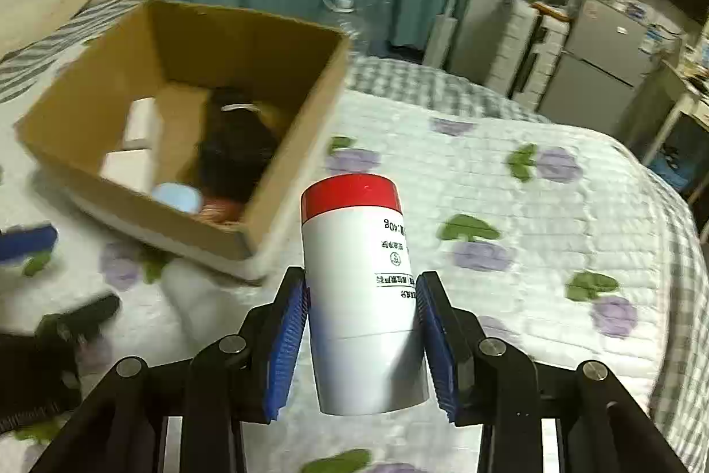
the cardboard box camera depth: 12.4 inches
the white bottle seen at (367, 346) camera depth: 3.5 inches
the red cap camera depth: 4.0 inches
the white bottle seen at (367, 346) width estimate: 1.2 inches
